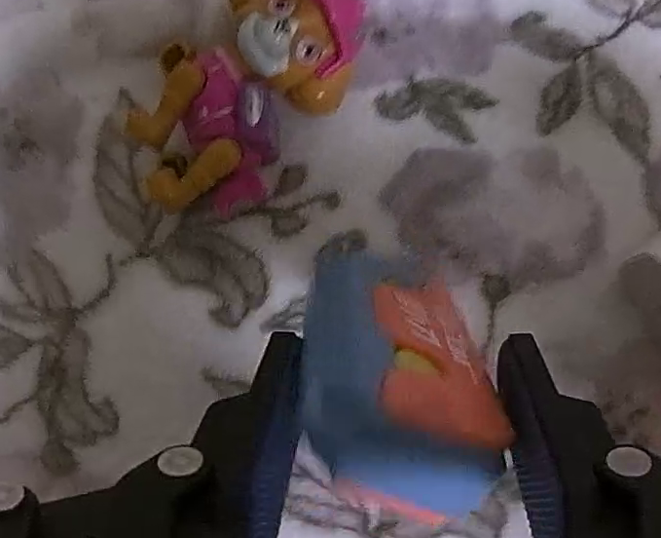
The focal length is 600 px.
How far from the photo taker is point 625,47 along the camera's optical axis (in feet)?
0.592

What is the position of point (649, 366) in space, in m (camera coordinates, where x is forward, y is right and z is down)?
(0.160, 0.094, 0.032)

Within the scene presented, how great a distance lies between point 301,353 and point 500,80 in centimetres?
11.7

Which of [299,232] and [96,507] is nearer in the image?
[96,507]

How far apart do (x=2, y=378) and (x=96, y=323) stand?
37 mm

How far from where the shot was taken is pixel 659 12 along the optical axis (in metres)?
0.183

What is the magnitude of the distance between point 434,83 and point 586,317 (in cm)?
8.6

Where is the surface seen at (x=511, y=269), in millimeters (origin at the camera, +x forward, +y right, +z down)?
(166, 52, 1)

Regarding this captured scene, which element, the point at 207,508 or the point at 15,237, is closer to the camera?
the point at 207,508

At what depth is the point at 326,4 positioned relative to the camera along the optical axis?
149mm

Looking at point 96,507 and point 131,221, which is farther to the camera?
point 131,221

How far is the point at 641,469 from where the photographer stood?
72 millimetres

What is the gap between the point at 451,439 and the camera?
0.319ft

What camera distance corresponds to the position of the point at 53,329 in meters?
0.163

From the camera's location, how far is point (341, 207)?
171 millimetres

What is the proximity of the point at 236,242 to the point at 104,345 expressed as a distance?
49 millimetres

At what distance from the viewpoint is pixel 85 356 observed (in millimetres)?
162
